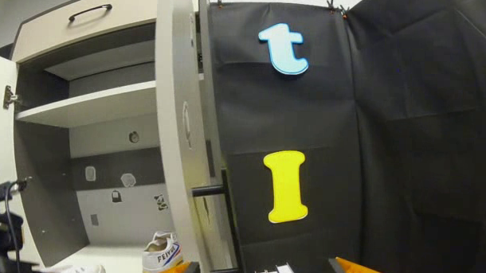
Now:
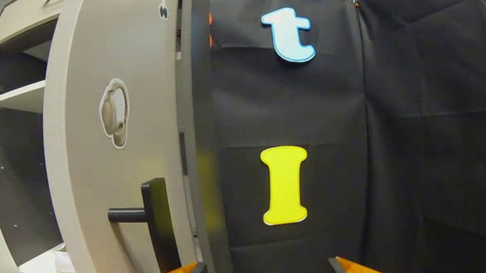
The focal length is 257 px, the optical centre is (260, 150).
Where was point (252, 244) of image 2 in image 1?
[258, 241]
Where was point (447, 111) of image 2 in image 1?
[428, 112]
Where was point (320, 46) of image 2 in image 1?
[313, 58]
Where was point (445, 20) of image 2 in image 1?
[425, 30]
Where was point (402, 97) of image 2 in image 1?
[389, 102]
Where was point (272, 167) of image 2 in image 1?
[275, 170]
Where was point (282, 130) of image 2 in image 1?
[282, 137]
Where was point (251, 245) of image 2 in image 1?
[257, 242]
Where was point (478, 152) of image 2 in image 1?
[457, 147]
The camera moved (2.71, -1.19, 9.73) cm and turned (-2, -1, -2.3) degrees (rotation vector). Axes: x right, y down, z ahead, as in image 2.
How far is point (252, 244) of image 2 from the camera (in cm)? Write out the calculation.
In image 1: (258, 241)
Lens distortion: too large to triangulate
Estimated depth ≈ 90.7 cm
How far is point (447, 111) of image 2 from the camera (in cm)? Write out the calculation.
In image 1: (428, 112)
Lens distortion: too large to triangulate
Estimated depth ≈ 60.9 cm
